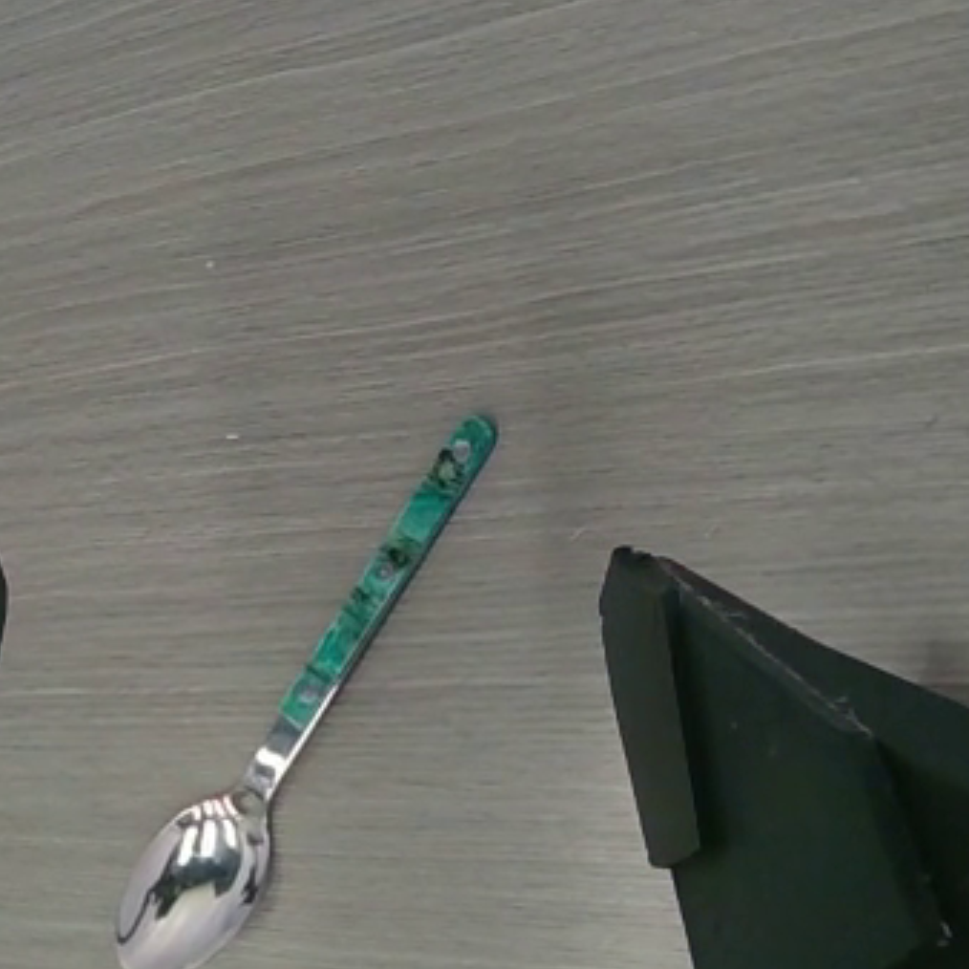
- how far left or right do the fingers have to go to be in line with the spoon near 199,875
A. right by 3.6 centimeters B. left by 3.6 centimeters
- B. left by 3.6 centimeters
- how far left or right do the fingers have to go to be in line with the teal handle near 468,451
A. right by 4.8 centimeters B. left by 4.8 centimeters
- A. right by 4.8 centimeters
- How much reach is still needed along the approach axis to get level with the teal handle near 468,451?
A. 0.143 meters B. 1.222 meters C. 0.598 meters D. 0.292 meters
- A. 0.143 meters
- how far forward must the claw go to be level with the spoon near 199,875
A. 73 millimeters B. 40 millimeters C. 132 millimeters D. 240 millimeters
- B. 40 millimeters
